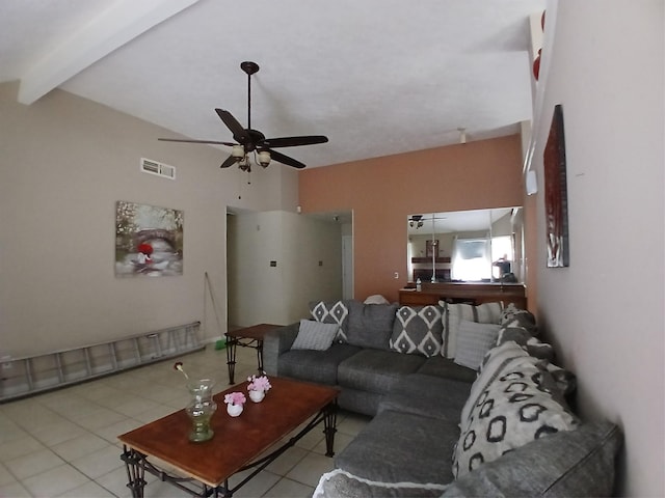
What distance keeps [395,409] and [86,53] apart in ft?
11.5

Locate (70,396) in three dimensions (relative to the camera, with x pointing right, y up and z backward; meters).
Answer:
(-2.55, -1.44, -3.12)

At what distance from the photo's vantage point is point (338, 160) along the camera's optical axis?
5.85 m

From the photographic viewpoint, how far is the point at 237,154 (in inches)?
114

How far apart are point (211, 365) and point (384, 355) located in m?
2.40

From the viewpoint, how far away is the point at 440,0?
2.28 metres

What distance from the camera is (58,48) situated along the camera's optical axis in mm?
2801

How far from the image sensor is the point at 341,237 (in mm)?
7965

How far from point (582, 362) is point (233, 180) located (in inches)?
211

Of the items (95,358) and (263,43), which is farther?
(95,358)

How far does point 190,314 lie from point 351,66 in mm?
3974

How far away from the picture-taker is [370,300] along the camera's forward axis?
5.17 m

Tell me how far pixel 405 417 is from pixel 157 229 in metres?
3.99

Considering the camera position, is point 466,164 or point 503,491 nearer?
point 503,491

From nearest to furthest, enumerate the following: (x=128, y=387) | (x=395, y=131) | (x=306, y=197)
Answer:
(x=128, y=387), (x=395, y=131), (x=306, y=197)

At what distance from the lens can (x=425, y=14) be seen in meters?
2.41

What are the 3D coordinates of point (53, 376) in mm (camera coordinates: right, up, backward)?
(-2908, -1327, -3350)

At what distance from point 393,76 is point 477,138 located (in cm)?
227

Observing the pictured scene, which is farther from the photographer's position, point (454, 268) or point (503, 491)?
point (454, 268)

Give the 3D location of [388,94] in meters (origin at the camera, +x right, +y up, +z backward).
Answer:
(0.62, 1.72, -3.58)

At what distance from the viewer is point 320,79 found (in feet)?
10.7

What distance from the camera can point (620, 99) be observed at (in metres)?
0.72

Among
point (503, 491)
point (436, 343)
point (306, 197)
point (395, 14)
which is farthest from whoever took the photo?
point (306, 197)
